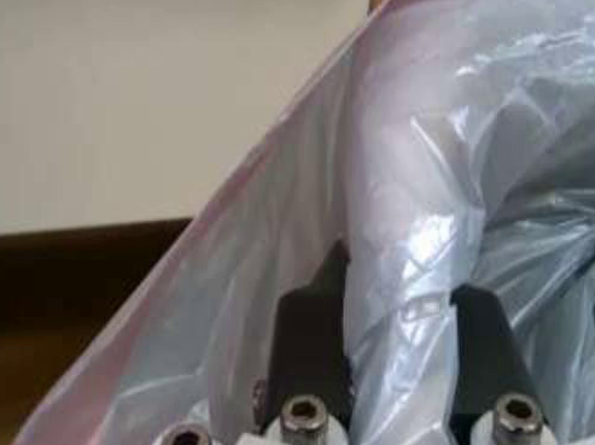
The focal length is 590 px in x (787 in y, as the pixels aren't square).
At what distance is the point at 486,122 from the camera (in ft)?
0.385

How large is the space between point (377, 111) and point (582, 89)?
1.77 inches

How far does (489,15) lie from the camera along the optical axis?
12.5cm

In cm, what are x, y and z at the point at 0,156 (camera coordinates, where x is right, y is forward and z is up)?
(-14.7, 30.0, 2.4)

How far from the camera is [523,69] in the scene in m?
0.121

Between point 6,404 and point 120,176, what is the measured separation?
0.276 m

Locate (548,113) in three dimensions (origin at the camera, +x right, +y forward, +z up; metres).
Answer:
(0.053, 0.122, 0.017)

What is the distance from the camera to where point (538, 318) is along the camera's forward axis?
0.153m

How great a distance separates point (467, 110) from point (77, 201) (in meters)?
0.260

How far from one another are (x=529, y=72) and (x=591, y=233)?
0.050 metres

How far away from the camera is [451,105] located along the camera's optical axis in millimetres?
117

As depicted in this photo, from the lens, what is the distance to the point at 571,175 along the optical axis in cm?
14.0

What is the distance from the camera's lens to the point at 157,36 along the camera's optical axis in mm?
303

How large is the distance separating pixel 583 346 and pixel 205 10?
0.733 feet

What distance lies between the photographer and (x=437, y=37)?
0.123 meters

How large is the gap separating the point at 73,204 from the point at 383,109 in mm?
250

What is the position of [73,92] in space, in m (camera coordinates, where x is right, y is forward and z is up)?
(-0.111, 0.300, 0.048)

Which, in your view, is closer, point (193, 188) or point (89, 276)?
point (193, 188)

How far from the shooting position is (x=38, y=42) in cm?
28.4

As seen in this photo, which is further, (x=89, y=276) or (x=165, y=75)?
(x=89, y=276)
